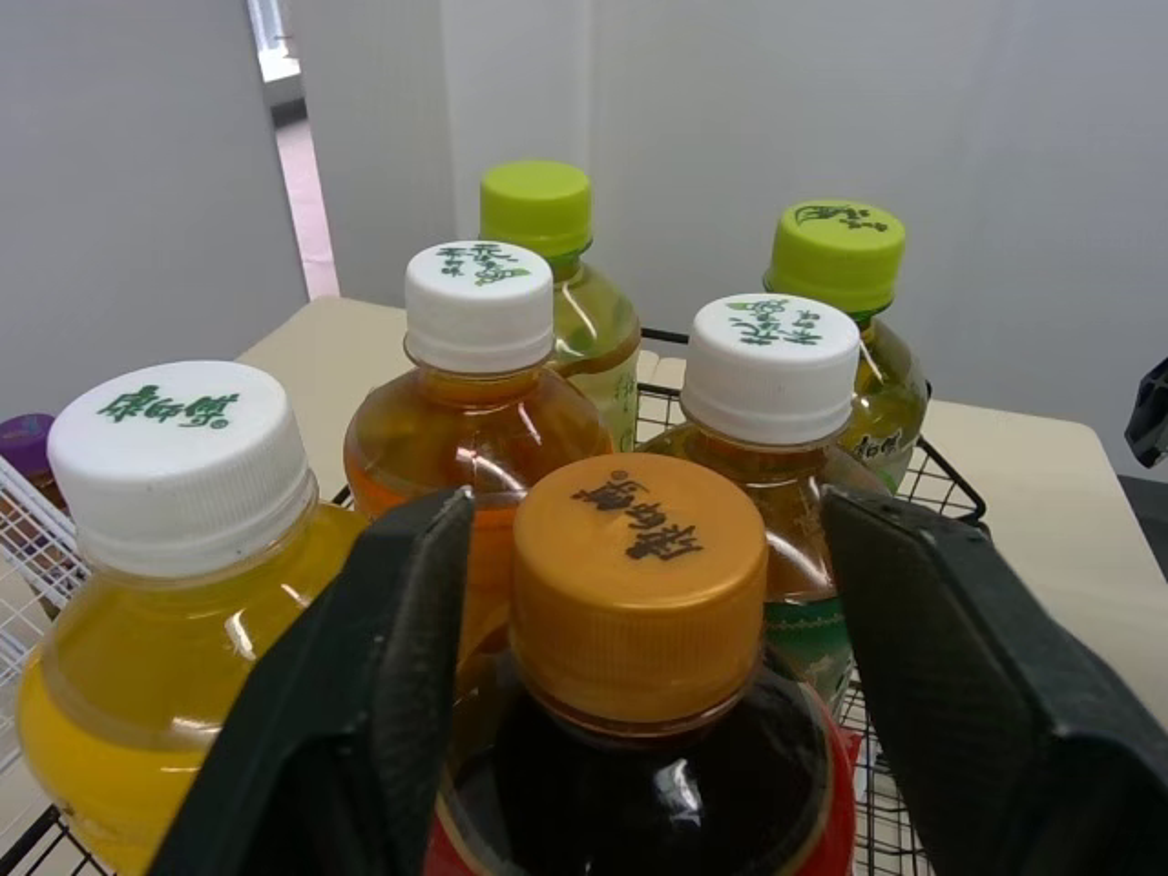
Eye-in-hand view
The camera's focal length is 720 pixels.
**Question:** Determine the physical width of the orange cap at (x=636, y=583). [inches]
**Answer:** 1.1

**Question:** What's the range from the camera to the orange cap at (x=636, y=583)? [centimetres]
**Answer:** 7.4

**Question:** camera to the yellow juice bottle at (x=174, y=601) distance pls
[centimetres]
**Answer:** 10.3

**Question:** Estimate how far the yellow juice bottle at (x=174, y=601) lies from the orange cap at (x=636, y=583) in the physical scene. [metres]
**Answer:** 0.072

